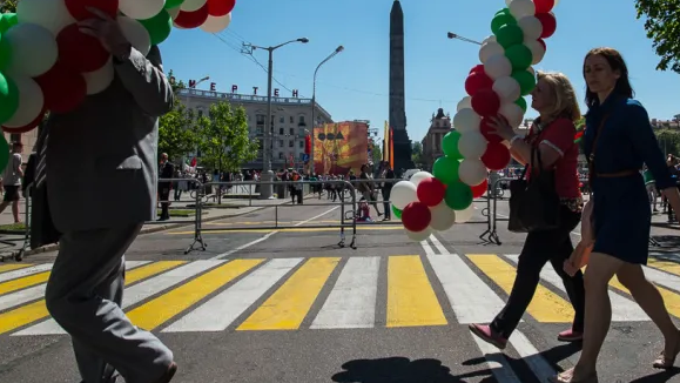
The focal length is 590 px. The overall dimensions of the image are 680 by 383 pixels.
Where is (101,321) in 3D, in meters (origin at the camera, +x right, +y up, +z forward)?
(-1.00, -0.54, 2.43)

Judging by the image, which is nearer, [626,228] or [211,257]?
[626,228]

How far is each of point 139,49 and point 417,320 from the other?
10.5 ft

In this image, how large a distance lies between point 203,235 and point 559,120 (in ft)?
32.8

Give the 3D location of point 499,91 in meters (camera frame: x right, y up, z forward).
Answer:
(1.15, 0.73, 4.36)

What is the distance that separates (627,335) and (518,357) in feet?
3.20

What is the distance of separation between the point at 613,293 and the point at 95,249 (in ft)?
16.1

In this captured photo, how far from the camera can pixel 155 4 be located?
2.46 metres

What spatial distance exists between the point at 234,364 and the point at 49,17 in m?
2.29

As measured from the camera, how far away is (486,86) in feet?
14.8

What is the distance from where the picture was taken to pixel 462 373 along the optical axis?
3.55 meters

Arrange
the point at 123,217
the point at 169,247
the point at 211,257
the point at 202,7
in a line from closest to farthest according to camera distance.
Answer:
the point at 123,217, the point at 202,7, the point at 211,257, the point at 169,247

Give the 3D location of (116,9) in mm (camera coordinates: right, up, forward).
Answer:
(-931, 756, 2410)

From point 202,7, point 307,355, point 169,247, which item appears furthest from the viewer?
point 169,247

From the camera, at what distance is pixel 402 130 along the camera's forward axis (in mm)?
54201

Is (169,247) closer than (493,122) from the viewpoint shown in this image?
No

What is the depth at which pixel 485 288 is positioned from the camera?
20.2 ft

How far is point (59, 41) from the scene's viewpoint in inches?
90.0

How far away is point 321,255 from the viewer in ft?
29.8

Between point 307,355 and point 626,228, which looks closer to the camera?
point 626,228

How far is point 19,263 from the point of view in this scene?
8.51m

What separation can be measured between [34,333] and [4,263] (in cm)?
488

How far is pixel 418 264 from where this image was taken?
26.0ft
